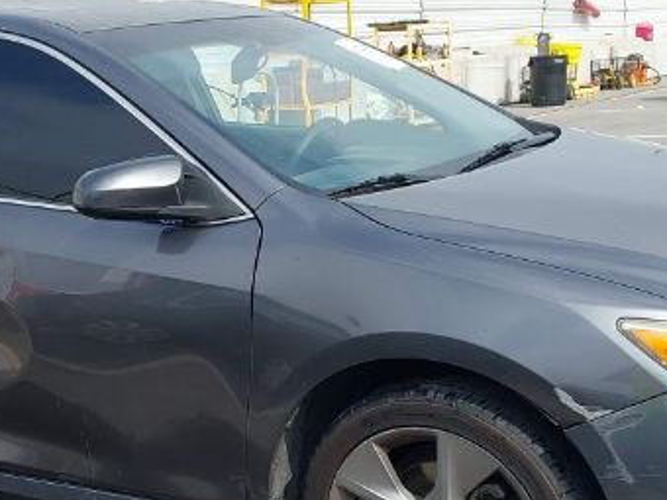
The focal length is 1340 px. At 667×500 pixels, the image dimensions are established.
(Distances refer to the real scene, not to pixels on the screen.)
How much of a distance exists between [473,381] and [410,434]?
185mm

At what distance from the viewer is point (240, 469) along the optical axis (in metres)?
3.23

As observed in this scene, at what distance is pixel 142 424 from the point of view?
11.0 feet

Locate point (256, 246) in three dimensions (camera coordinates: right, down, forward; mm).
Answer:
(-186, -9, 3188)

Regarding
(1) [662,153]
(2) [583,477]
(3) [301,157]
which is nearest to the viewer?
(2) [583,477]

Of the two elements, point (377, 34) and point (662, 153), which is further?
point (377, 34)

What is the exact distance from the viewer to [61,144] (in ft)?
11.7

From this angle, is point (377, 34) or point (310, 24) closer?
point (310, 24)

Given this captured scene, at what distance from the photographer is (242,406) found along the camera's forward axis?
125 inches

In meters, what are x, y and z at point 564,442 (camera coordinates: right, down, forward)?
(0.49, 0.41, 2.90)

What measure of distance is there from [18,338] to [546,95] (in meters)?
17.7

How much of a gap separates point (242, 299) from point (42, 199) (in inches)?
27.9

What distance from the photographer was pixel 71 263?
338 centimetres

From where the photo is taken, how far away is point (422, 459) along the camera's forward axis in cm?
307

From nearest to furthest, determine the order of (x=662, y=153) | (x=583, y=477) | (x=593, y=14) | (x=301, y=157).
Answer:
(x=583, y=477) < (x=301, y=157) < (x=662, y=153) < (x=593, y=14)

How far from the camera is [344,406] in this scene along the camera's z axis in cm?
316

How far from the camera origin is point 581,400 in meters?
2.80

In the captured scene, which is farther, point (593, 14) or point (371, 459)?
point (593, 14)

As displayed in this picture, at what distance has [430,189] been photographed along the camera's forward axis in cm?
340

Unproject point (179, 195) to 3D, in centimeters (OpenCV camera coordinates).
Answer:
(-37, -13, 323)

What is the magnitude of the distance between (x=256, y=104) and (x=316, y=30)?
883mm

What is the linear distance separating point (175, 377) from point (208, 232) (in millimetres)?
367

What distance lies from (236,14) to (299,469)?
171 cm
